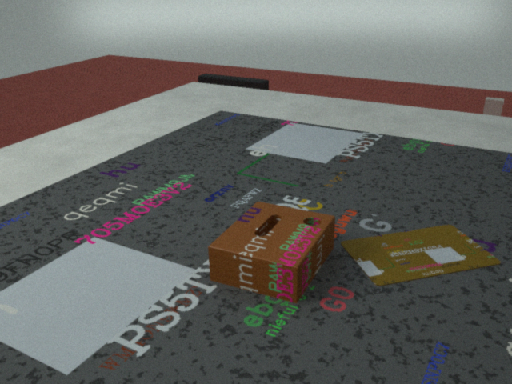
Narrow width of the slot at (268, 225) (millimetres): 8
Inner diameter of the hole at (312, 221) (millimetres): 11
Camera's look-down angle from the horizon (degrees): 24
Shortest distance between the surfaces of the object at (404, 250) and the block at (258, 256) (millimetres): 6
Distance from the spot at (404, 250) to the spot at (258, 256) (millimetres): 106
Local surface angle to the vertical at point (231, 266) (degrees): 0
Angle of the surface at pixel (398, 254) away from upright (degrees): 90
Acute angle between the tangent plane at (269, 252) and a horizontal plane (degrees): 0
